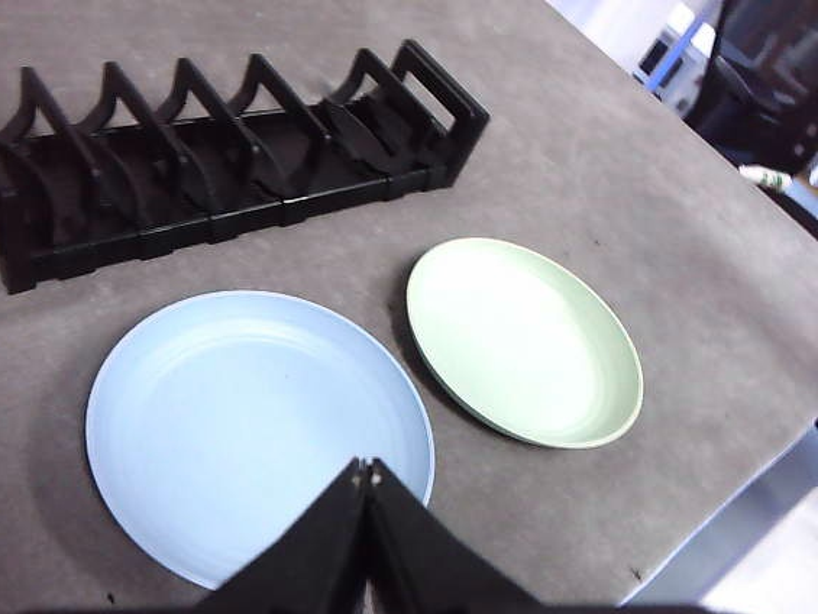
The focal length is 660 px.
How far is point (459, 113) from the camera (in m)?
0.582
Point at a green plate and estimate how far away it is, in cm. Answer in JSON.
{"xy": [521, 338], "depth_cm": 53.4}
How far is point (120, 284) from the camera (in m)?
0.429
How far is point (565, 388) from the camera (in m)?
0.516
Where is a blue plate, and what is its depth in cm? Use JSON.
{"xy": [255, 420], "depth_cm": 39.8}
